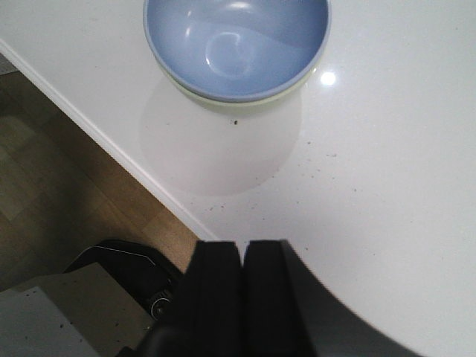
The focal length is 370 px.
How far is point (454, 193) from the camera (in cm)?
29.6
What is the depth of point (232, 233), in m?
0.29
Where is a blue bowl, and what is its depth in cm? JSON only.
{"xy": [230, 51], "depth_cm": 33.0}
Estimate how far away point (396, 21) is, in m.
0.35
